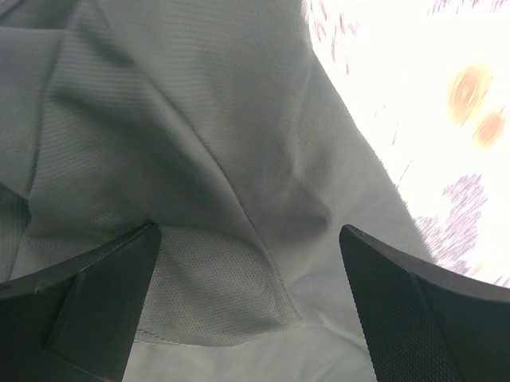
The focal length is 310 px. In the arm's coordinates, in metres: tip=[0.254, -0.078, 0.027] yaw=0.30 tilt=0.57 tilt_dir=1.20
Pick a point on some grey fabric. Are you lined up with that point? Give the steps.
Grey fabric: at (194, 117)
Going straight down, the gripper lands at: (245, 230)
Error right in the picture ~ -0.021 m
Error up in the picture ~ 0.056 m
Picture right, in the arm's axes = (cos(yaw), sin(yaw)) = (cos(0.30), sin(0.30)) = (0.955, 0.296)
Picture up, in the arm's axes = (-sin(yaw), cos(yaw)) = (-0.296, 0.955)
Move = error right * picture right + error up * picture up = -0.021 * (0.955, 0.296) + 0.056 * (-0.296, 0.955) = (-0.037, 0.047) m
Target = tip + move = (0.254, -0.078) + (-0.037, 0.047) = (0.217, -0.031) m
Distance to move = sqrt((-0.037)**2 + 0.047**2) = 0.060 m
Lined up (within 0.02 m)? 0.060 >= 0.02, so no
